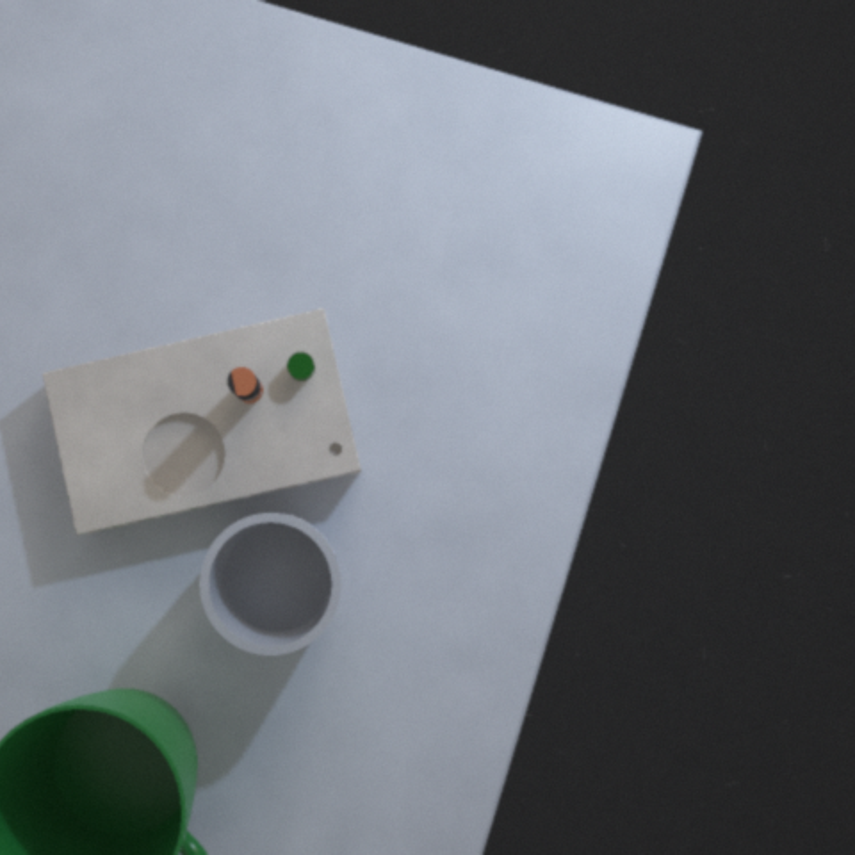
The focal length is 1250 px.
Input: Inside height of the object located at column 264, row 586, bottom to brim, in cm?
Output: 4.9 centimetres
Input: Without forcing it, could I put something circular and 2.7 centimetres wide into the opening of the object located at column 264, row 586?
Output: yes
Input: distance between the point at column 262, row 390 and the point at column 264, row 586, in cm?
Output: 10.0 centimetres
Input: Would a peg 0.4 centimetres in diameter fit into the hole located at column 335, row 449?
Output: yes
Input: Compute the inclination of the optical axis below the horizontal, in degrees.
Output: 85 degrees
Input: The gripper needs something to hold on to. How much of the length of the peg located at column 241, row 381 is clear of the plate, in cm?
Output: 4.6 centimetres
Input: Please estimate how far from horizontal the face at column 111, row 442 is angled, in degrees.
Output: 0 degrees
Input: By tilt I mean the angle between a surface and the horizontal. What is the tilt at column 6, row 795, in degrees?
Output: 86 degrees
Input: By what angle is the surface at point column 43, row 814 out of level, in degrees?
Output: 84 degrees
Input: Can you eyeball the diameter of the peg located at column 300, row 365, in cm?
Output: 1.3 centimetres
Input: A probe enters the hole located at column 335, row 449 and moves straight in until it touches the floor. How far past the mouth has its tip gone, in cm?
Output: 0.4 centimetres
